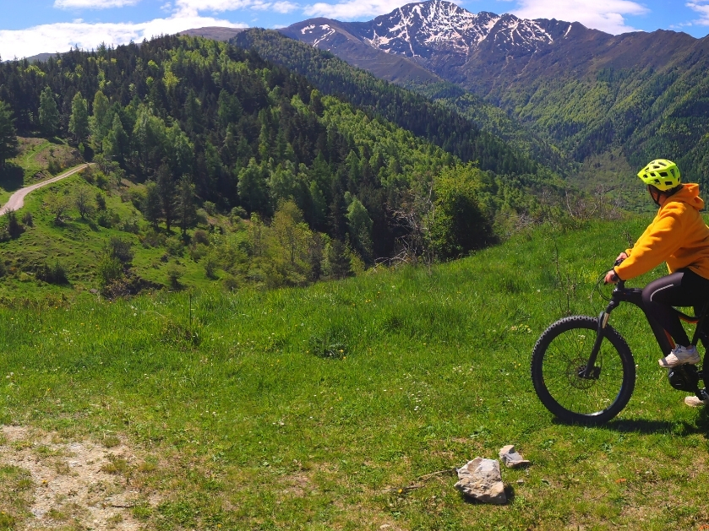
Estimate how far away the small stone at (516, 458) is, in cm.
625.4
